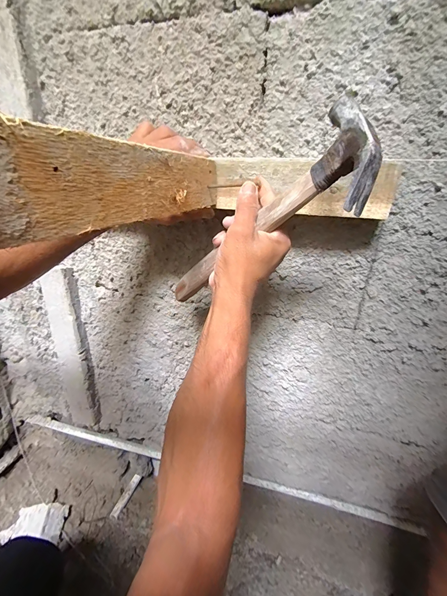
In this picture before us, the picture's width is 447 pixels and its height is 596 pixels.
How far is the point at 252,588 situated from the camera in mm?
612

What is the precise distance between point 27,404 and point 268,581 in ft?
2.480

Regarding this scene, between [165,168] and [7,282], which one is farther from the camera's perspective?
[7,282]

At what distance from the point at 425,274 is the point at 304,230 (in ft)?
0.571

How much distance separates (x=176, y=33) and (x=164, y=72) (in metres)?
0.045

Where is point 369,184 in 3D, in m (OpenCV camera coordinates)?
(0.123, -0.095, 0.235)

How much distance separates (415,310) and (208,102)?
419 mm

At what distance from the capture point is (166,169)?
0.830ft

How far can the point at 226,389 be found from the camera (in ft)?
0.956

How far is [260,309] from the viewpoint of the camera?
1.593 ft

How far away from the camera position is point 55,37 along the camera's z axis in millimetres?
416

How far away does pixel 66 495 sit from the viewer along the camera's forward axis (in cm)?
78.7

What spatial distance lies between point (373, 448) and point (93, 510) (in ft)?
2.387

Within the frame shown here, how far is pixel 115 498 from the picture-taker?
0.770 metres

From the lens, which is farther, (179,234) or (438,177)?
(179,234)

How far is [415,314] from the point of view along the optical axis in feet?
1.353

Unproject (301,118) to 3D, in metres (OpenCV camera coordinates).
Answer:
(0.101, -0.233, 0.364)

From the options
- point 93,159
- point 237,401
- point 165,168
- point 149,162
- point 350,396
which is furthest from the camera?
point 350,396

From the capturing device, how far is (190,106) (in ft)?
1.302

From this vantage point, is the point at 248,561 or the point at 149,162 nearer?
the point at 149,162

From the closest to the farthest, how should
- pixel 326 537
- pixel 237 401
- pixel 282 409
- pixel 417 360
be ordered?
pixel 237 401 → pixel 417 360 → pixel 282 409 → pixel 326 537

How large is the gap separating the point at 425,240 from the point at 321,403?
318mm

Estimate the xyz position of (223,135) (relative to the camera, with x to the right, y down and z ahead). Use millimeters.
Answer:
(0, -231, 399)
